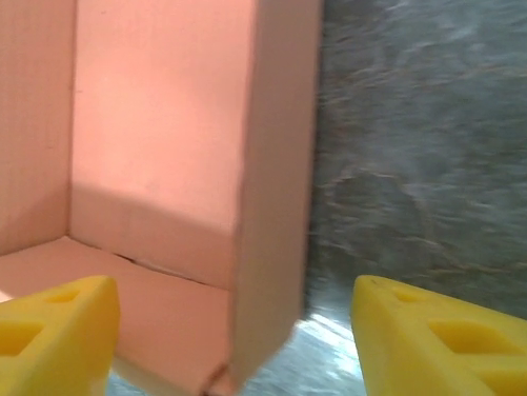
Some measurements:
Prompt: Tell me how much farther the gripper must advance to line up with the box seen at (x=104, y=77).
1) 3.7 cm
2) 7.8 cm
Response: 2) 7.8 cm

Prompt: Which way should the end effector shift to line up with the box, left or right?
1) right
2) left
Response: 2) left

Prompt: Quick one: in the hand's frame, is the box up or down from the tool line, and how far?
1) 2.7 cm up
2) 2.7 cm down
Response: 1) 2.7 cm up

